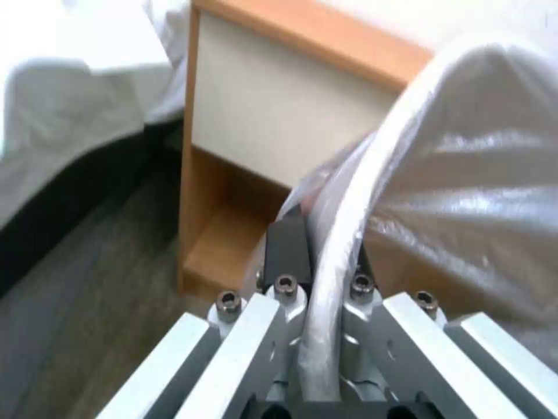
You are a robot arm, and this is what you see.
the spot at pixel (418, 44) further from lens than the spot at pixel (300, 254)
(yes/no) Yes.
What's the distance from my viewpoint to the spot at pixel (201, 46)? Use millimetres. The spot at pixel (201, 46) has a depth from the camera of 385 mm.
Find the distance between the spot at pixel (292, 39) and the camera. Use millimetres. The camera sees the spot at pixel (292, 39) at a depth of 341 mm.
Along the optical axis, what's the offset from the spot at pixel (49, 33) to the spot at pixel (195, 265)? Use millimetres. Compared with the spot at pixel (49, 33), the spot at pixel (195, 265) is farther from the lens by 476 mm.
